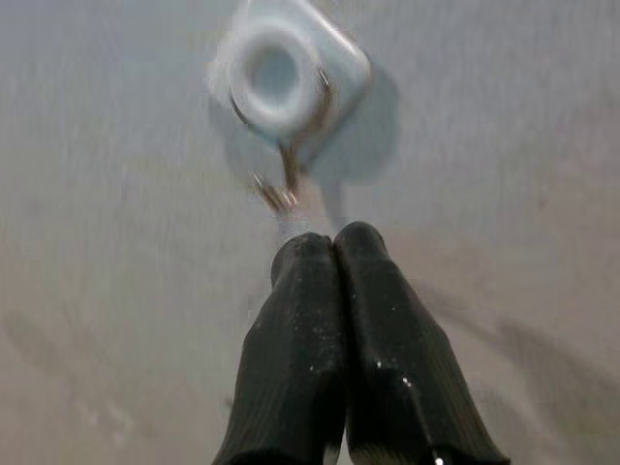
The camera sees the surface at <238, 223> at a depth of 15.6cm.
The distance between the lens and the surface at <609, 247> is 10.6cm.
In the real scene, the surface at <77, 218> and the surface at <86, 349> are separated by 10.1cm, point to point.
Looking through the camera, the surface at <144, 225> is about 18.0cm away.
